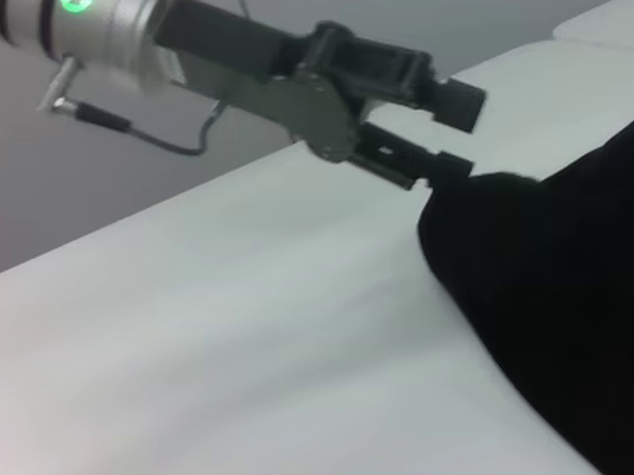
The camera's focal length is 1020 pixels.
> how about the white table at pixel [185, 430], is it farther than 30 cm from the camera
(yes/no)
Yes.
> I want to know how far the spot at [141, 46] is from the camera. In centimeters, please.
40.5 cm.
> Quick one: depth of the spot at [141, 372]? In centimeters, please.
52.0 cm.
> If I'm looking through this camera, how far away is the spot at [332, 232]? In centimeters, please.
59.8 cm.
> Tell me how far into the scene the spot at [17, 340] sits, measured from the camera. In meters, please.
0.613 m.
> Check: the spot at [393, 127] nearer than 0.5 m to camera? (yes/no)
No.
